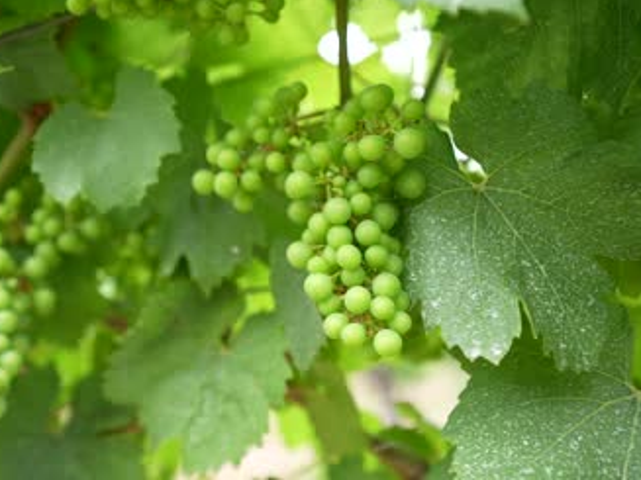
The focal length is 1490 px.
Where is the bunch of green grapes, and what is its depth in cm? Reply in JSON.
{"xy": [345, 208], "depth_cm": 60.0}
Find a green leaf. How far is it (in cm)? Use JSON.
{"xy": [526, 228], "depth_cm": 60.3}
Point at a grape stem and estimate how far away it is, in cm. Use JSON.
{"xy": [342, 36], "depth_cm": 70.0}
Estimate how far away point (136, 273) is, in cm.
86.7
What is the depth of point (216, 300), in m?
0.805
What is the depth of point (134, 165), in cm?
72.5
